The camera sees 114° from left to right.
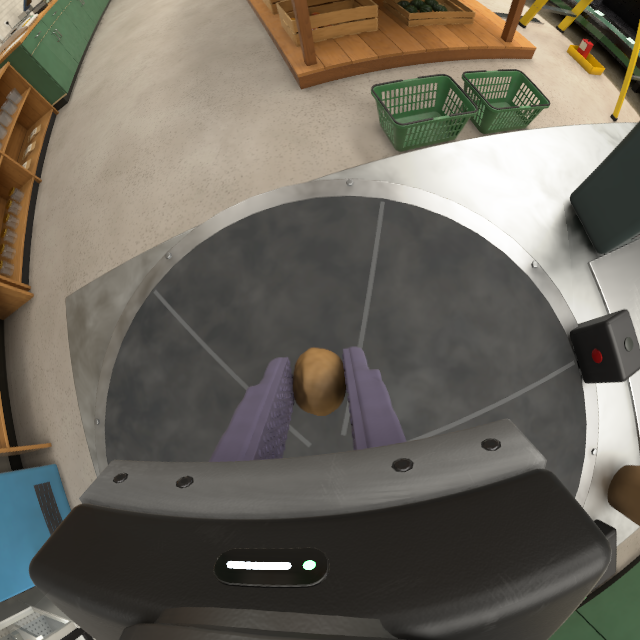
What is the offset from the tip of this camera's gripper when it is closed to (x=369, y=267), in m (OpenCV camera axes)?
(0.045, -0.077, 0.102)

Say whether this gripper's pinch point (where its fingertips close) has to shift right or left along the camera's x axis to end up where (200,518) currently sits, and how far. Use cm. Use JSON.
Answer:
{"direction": "left", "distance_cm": 2.3}

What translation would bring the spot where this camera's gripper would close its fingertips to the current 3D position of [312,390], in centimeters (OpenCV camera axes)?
(-0.3, 0.6, -2.3)

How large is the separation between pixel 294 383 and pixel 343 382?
0.03m

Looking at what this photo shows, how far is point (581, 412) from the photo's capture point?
0.772ft

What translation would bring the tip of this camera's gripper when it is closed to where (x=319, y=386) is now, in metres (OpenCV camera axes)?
(0.001, 0.004, -0.023)

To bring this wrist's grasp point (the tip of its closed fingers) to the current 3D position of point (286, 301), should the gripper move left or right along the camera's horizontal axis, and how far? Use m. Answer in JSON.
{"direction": "left", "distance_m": 0.029}

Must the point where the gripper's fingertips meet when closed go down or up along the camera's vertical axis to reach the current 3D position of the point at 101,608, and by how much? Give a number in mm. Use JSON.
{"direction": "down", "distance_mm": 19}

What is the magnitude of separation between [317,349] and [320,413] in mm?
35

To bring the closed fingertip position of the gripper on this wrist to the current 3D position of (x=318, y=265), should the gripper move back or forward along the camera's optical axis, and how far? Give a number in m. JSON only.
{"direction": "forward", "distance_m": 0.108}

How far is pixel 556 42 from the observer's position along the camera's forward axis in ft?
4.78

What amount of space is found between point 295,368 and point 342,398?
0.03m

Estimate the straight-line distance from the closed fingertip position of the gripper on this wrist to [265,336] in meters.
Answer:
0.11

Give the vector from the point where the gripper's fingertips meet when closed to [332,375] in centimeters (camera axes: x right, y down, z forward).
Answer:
(0.7, -0.1, -2.0)

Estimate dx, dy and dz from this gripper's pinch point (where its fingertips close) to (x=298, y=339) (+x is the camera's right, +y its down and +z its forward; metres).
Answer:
(-0.018, -0.013, 0.098)

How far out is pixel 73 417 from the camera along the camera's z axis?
129.7 centimetres

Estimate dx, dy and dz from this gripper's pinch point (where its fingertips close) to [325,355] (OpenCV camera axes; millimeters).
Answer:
(4, -11, -11)

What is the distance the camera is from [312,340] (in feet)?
0.92

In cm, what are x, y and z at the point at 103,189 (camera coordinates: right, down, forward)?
(-132.0, -79.6, 154.5)

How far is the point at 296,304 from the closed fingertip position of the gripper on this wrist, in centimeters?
11.4
